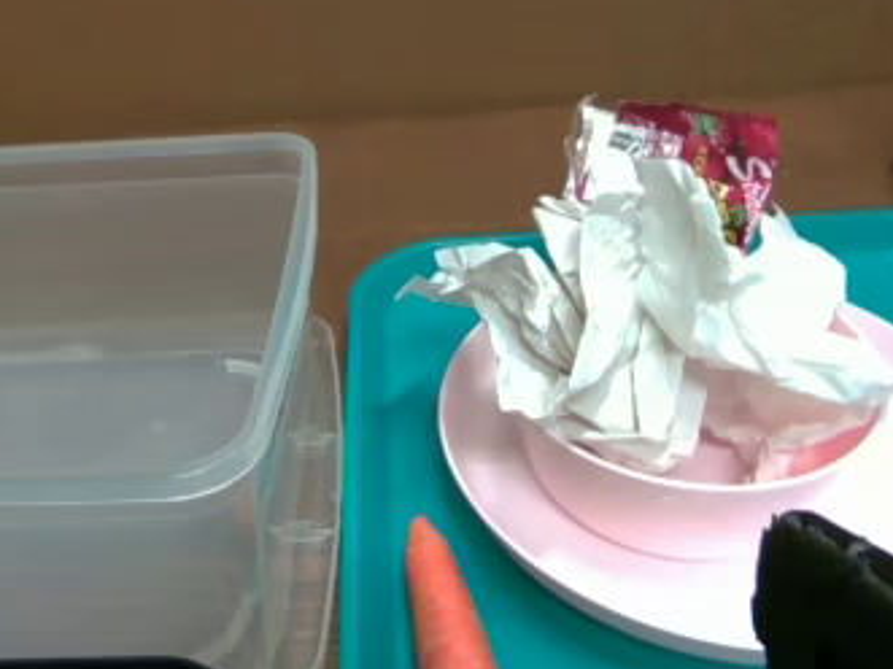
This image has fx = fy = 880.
- If you stuck a marker halfway between the red snack wrapper and the orange carrot, which side of the marker would the orange carrot be on, right or left? Answer in JSON.
- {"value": "left"}
- To back away from the red snack wrapper, should the gripper move toward the right or left side of the image? Answer in JSON.
- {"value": "left"}
